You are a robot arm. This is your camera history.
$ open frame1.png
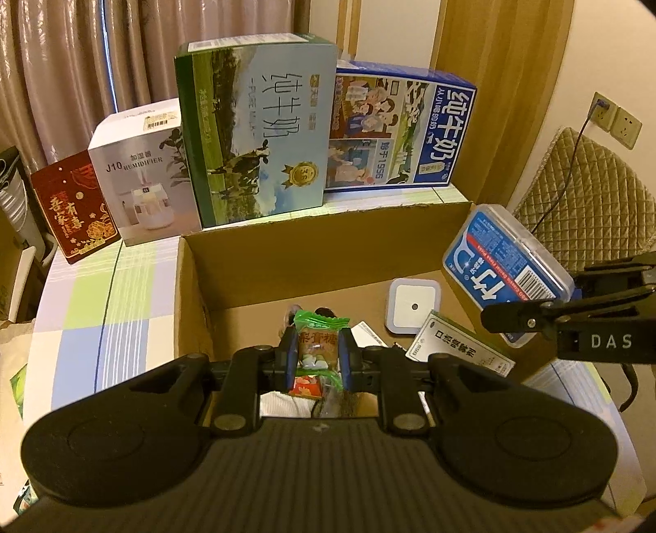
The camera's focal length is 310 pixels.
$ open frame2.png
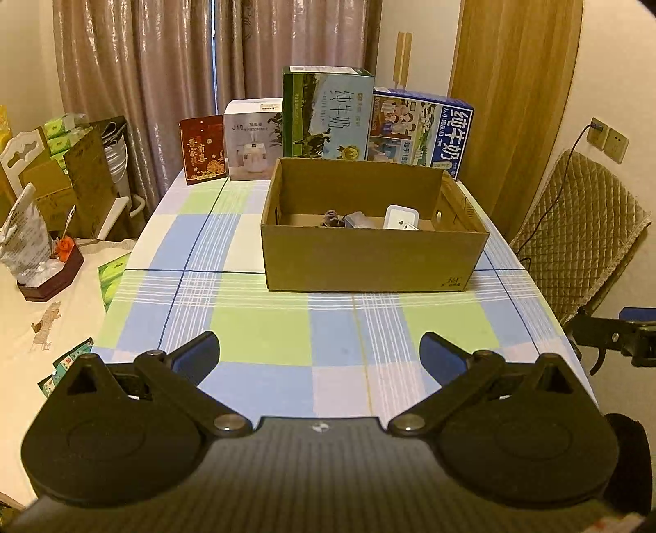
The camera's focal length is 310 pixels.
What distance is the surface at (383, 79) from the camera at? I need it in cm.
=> approximately 123.7 cm
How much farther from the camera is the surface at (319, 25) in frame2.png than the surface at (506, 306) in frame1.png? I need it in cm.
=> 104.1 cm
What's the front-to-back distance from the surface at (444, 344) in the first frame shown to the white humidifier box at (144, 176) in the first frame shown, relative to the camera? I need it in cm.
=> approximately 5.6 cm
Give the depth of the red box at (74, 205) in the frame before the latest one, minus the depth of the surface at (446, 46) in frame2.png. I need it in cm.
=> -34.2 cm
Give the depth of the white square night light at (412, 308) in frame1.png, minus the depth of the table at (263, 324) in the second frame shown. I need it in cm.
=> -9.9 cm
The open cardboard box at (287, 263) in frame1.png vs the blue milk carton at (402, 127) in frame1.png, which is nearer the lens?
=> the open cardboard box
